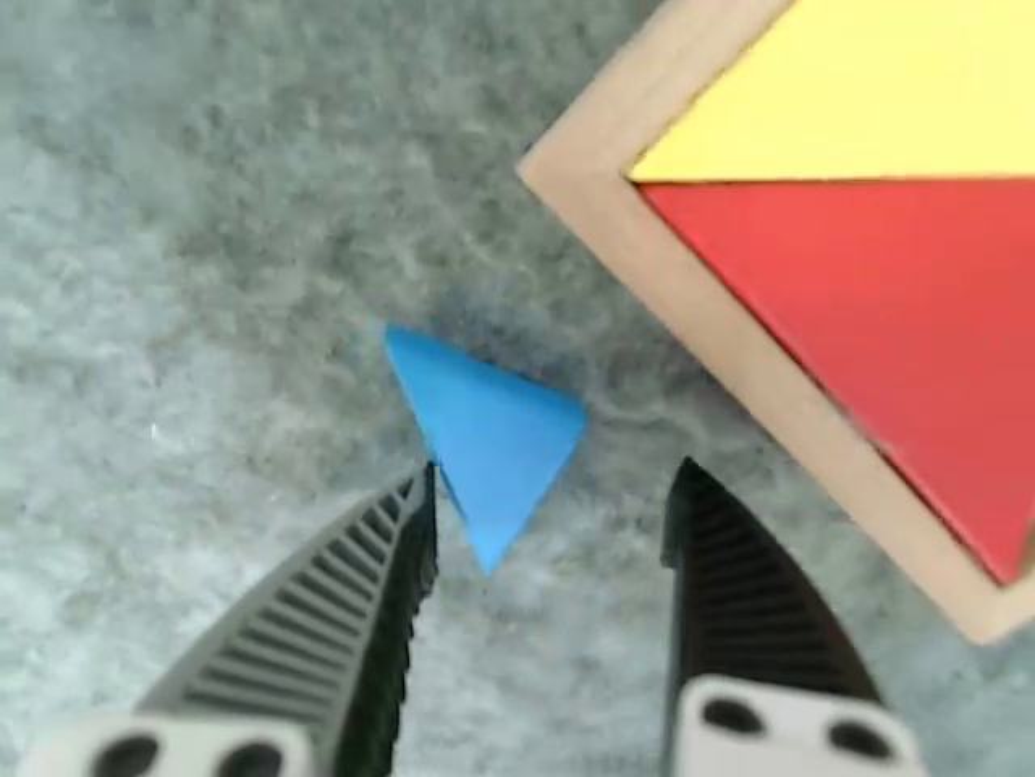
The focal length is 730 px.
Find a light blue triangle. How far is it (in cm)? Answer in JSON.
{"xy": [484, 429], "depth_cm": 10.7}
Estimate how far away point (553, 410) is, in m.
0.108
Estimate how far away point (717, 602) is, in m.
0.091
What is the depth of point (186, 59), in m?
0.098
